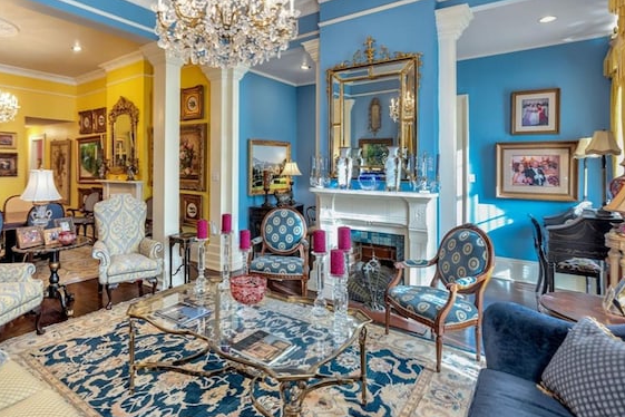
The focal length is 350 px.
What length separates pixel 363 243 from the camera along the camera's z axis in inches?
154

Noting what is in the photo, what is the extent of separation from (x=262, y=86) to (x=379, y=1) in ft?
9.12

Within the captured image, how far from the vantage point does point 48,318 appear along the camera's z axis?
3.26 m

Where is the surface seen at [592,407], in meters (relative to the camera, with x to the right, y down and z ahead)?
(1.03, 0.73, 1.35)

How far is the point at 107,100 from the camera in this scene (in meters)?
5.96

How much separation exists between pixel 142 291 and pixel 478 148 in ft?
15.6

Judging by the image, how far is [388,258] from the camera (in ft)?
12.5

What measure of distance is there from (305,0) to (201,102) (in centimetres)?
224

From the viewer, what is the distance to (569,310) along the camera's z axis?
6.40ft

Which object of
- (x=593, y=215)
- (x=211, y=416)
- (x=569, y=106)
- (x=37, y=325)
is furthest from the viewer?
(x=569, y=106)

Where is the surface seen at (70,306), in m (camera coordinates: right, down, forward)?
(-2.38, 0.96, 3.38)

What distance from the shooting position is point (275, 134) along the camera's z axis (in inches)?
245

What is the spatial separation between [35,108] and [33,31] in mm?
2638

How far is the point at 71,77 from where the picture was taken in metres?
6.94

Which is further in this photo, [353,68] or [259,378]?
[353,68]

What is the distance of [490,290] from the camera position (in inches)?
167

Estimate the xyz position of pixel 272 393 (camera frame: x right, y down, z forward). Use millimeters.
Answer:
(-250, 1134, 2177)

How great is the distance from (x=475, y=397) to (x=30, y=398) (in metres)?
1.86

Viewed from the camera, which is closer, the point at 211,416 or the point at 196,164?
the point at 211,416

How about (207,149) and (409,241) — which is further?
(207,149)

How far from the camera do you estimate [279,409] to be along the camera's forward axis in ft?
6.66

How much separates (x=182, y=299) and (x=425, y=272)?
2.32 meters

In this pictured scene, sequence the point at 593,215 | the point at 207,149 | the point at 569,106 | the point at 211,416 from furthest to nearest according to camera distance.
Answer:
the point at 207,149 → the point at 569,106 → the point at 593,215 → the point at 211,416
